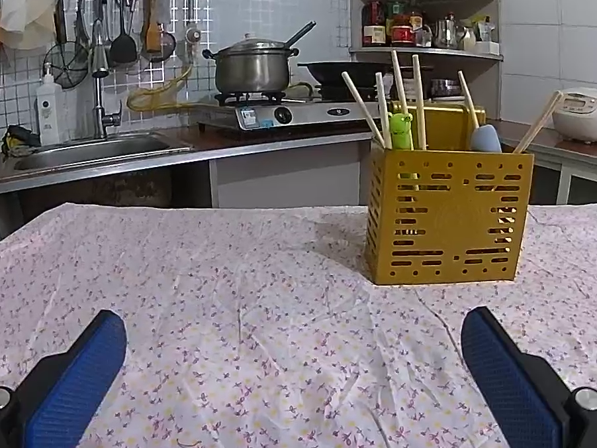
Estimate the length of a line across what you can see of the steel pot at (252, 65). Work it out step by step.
True size: about 17.6 cm
Edge pixels: (259, 38), (272, 93)
Apparent size = sqrt((272 - 259)^2 + (93 - 38)^2) = 57 px
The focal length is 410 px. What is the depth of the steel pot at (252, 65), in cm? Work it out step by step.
Distance = focal length * true size / apparent size = 410 * 17.6 / 57 = 126.6 cm
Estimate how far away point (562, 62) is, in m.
1.439
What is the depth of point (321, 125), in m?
1.268
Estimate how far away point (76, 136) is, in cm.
128.6
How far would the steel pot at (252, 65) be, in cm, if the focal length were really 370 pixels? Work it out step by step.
Distance = focal length * true size / apparent size = 370 * 17.6 / 57 = 114.2 cm
